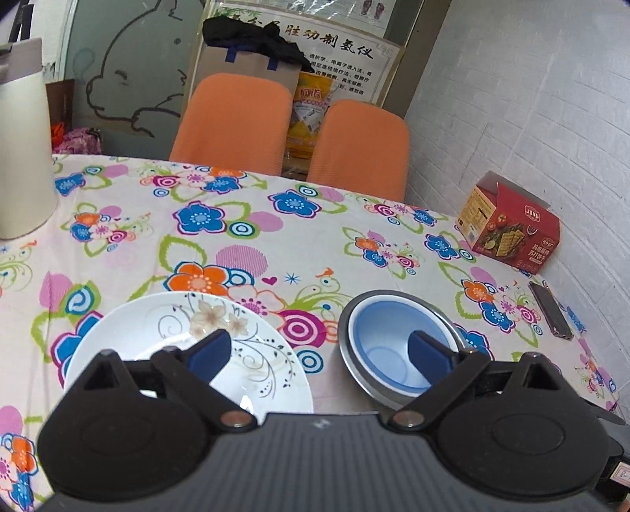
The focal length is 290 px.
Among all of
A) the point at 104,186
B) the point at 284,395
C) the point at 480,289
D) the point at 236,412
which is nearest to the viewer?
the point at 236,412

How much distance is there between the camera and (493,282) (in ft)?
1.640

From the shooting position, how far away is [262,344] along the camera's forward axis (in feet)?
0.718

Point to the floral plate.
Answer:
(185, 346)

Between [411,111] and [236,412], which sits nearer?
[236,412]

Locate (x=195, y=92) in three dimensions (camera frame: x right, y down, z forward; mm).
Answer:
(-421, -547, 767)

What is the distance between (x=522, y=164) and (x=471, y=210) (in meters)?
0.307

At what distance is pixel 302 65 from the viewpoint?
1.020 metres

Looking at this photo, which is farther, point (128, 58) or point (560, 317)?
point (128, 58)

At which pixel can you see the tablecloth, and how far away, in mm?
(315, 243), 417 mm

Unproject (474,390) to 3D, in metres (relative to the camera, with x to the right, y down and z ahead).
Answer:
(0.045, 0.039, 0.075)

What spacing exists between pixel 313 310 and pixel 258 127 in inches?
28.98

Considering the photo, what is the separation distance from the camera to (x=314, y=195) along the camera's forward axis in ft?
1.779

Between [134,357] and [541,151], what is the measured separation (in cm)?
94.7

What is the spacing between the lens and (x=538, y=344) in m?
0.389

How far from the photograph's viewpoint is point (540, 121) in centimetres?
59.9

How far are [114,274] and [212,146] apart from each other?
2.338 feet

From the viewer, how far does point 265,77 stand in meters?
1.001

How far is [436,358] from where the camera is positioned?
0.371 ft
